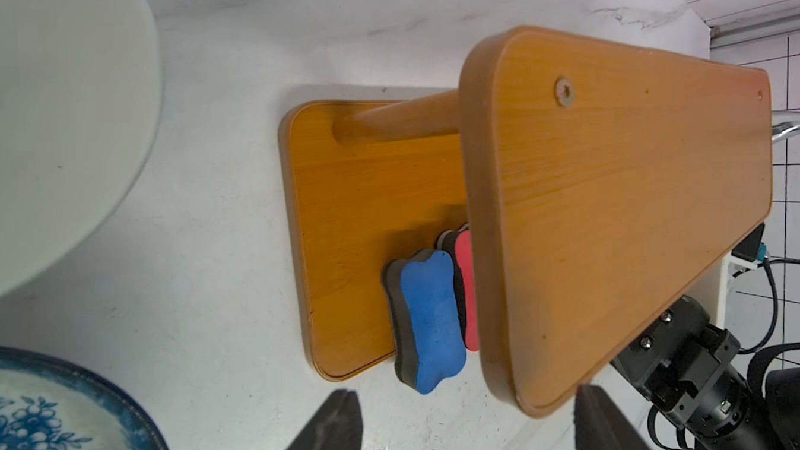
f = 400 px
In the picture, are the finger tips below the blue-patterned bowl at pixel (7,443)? no
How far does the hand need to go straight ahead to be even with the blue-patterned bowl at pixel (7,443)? 3 centimeters
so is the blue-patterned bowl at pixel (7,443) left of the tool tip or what yes
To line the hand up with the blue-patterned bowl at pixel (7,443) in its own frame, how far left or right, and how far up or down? left: 17 centimeters, down: 6 centimeters
